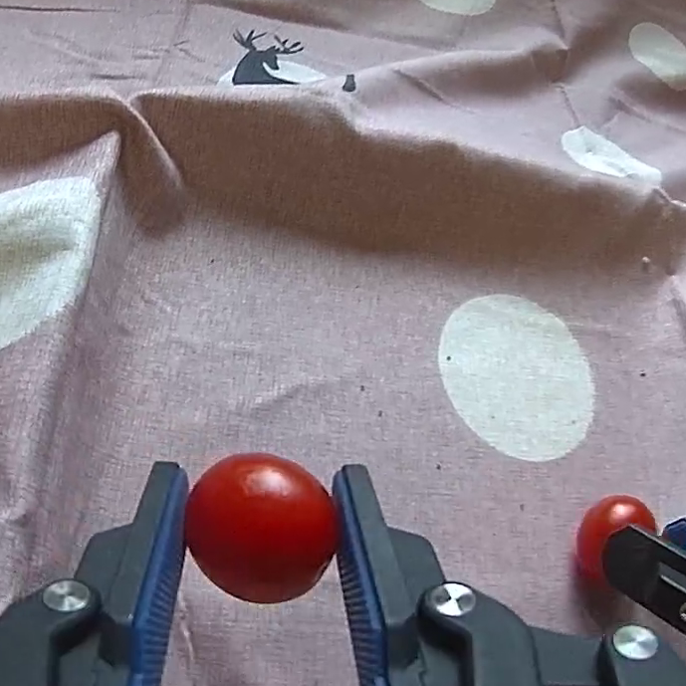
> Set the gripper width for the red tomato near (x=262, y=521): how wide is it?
2.8 centimeters
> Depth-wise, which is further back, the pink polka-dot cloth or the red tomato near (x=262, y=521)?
The pink polka-dot cloth
